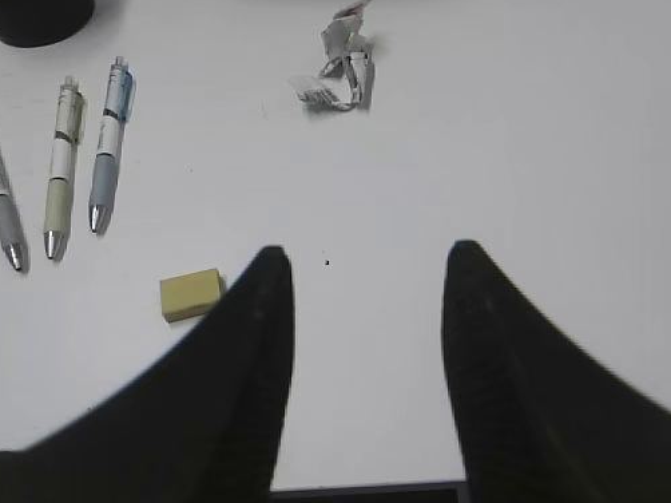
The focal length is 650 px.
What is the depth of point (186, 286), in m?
0.36
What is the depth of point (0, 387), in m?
0.34
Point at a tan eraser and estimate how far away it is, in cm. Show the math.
Location: (190, 294)
Opposite edges: (162, 302), (220, 288)
Size in the image = sqrt((220 - 162)**2 + (302 - 288)**2) = 60 px
True size ~ 3.0 cm
Depth = focal length * true size / size in the image = 650 * 3.0 / 60 = 32.5 cm
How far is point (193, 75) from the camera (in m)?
0.47
